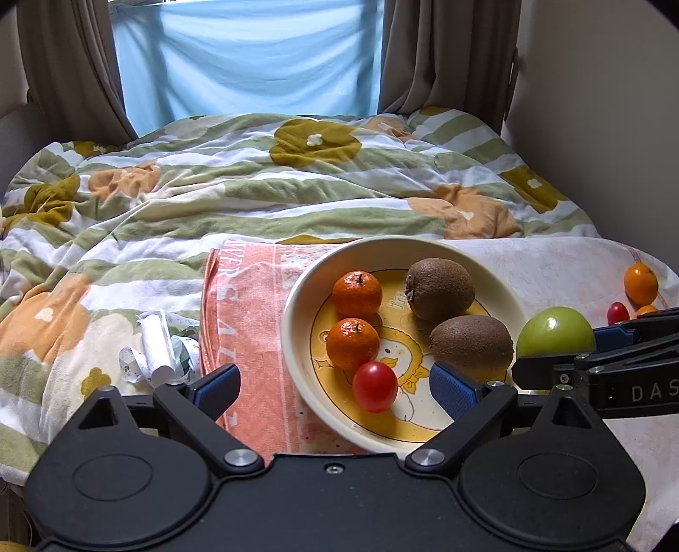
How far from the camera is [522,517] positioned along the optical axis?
0.126ft

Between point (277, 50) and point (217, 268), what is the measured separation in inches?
49.67

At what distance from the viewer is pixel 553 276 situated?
0.315 m

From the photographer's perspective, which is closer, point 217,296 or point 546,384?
point 546,384

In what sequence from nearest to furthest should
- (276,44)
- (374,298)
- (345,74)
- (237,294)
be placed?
(374,298), (237,294), (276,44), (345,74)

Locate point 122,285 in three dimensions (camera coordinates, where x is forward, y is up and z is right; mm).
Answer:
(533, 20, -427)

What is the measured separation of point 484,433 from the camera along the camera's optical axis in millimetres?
73

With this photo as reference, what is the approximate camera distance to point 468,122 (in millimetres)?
958

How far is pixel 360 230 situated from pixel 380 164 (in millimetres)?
253

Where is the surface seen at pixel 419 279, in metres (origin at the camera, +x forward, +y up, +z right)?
(0.238, 0.012, 0.065)

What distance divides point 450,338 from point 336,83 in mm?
1396

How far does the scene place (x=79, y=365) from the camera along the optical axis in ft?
1.303

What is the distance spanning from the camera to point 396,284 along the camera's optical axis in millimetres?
280

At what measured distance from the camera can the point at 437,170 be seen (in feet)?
2.600

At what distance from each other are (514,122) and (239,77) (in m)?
1.251

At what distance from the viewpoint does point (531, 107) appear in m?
0.990

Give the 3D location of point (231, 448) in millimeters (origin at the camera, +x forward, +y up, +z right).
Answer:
(65, -36, -24)

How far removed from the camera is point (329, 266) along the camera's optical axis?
0.861ft

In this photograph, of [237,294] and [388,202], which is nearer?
[237,294]

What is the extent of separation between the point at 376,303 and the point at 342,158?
0.652 meters

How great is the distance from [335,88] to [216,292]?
52.49 inches

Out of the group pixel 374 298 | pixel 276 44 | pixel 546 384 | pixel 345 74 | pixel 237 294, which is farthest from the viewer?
pixel 345 74
